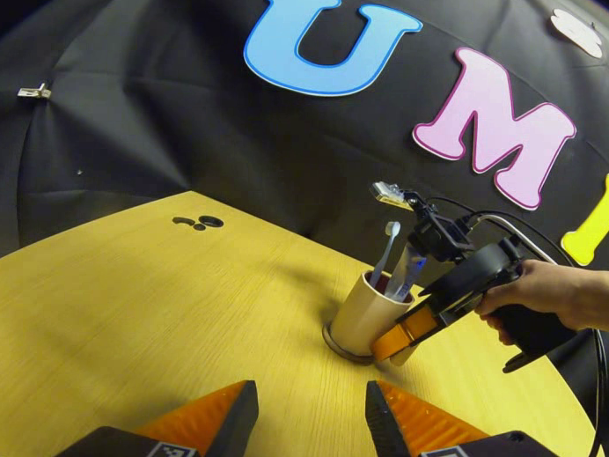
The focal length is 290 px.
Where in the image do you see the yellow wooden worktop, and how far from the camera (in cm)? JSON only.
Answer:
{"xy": [125, 316], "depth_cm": 22.9}

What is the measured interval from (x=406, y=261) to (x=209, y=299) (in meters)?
0.23

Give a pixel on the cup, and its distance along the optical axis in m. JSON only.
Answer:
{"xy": [363, 320], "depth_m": 0.293}

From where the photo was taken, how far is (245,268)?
0.42 meters

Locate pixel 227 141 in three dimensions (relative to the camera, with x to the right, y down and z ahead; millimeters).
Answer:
(-166, -216, 567)

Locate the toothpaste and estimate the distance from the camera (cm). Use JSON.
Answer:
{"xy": [405, 270], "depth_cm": 29.1}

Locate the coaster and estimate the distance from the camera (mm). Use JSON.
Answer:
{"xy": [337, 348], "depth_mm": 305}

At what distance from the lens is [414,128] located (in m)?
0.48

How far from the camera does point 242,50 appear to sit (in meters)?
0.46

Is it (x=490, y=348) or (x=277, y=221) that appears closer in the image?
(x=490, y=348)

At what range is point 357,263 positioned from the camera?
63.5 cm

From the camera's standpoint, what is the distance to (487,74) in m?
0.40

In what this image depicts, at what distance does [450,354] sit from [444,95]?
0.54 metres

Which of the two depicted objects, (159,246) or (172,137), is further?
(172,137)

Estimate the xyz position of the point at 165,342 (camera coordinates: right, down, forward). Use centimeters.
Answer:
(-13.4, 11.8, 22.2)

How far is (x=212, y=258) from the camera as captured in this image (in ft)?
1.36

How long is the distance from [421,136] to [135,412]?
0.61m

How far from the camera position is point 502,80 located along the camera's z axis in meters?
0.40

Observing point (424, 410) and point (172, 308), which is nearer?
point (424, 410)

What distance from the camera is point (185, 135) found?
1.851ft

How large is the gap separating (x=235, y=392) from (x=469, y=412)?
33.5 cm
